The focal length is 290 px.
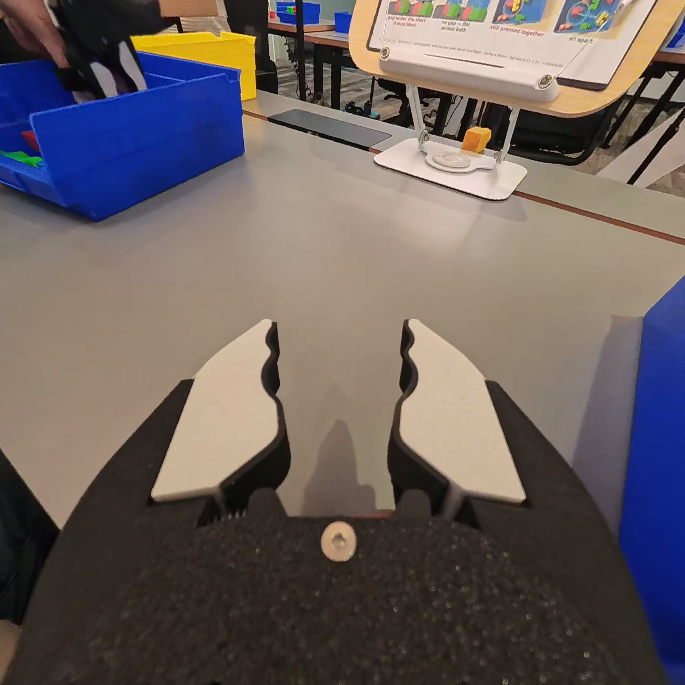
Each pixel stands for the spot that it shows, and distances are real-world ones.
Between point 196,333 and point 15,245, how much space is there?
24.3 cm

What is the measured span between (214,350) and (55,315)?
0.143 meters

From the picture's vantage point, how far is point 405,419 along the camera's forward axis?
0.077 meters

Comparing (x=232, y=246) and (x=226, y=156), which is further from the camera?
(x=226, y=156)

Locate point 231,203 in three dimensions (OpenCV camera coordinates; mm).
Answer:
(-144, -180, 373)

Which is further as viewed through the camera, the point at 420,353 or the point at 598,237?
the point at 598,237

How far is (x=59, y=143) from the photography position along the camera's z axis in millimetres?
272

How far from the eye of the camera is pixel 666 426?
0.542ft

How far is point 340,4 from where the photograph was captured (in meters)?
4.454

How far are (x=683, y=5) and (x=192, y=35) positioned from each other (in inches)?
31.56

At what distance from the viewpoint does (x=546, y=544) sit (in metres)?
0.052

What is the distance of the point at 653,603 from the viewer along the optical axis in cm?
12.0

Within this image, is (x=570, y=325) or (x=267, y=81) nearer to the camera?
(x=570, y=325)

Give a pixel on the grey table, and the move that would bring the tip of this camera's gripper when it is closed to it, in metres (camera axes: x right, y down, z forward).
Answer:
[333,259], offset (-0.009, -0.079, 0.165)

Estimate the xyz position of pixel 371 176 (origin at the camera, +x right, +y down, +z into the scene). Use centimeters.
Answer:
(4.5, -26.1, 45.1)

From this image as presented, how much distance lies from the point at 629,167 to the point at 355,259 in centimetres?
220.0

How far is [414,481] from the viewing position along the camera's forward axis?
7.1cm

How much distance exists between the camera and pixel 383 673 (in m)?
0.037
